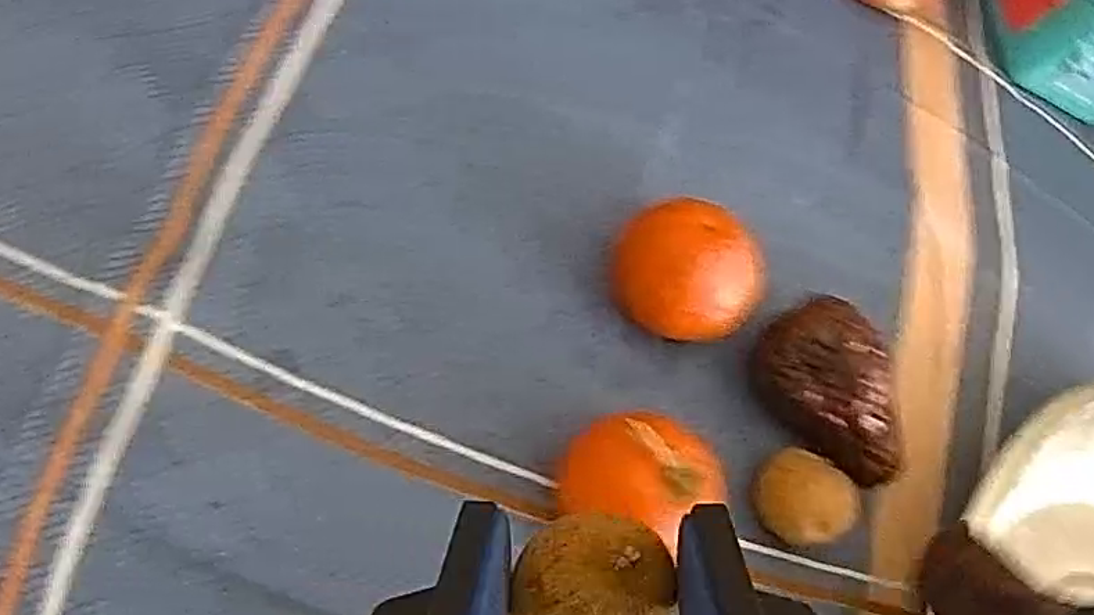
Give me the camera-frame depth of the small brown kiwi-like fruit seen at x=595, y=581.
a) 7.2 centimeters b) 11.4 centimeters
b)
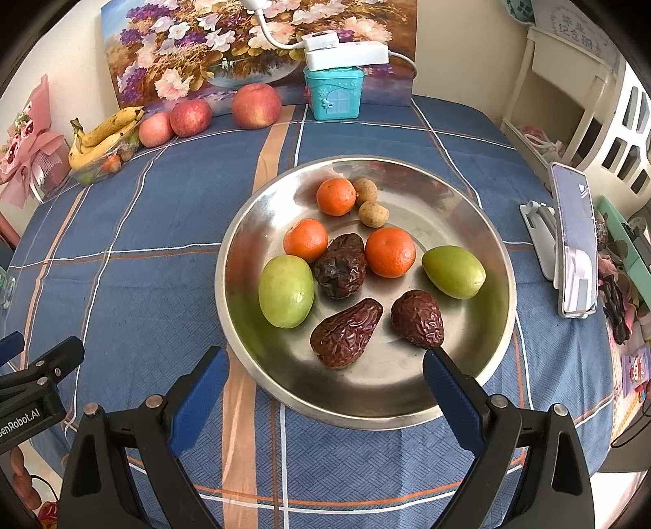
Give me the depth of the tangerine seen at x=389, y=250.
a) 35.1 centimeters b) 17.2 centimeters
b)
